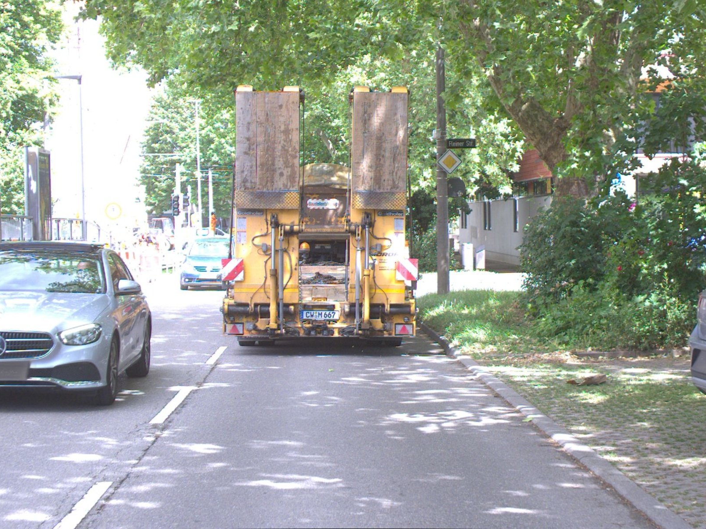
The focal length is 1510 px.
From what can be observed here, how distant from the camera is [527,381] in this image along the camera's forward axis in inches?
646

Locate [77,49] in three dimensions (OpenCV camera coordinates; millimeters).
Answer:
(-14449, -11201, 79174)

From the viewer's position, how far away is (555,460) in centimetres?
1086

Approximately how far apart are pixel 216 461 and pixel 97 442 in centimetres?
137

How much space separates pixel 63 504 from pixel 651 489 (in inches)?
142

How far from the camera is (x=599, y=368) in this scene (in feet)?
59.3

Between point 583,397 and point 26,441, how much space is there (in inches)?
219

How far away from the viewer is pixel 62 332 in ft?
44.8

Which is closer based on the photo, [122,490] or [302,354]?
[122,490]

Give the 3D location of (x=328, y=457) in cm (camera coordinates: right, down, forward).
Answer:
(-17, 139, 1095)

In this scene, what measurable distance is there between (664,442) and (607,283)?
11226 mm

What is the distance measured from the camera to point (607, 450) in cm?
1121

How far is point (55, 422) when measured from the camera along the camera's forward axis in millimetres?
12877

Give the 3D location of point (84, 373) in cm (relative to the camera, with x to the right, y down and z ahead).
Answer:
(-244, 98, 1372)

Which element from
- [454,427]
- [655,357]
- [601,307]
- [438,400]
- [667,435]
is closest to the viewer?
[667,435]

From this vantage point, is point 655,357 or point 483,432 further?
point 655,357

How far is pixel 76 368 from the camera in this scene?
13.6 metres

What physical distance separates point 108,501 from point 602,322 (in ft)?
37.5

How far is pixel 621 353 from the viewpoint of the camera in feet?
60.8

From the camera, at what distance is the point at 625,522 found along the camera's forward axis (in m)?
8.53

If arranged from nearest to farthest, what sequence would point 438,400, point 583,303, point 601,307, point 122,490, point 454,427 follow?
point 122,490 < point 454,427 < point 438,400 < point 601,307 < point 583,303

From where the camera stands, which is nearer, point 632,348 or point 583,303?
point 632,348

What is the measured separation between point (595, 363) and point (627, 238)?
5116 mm
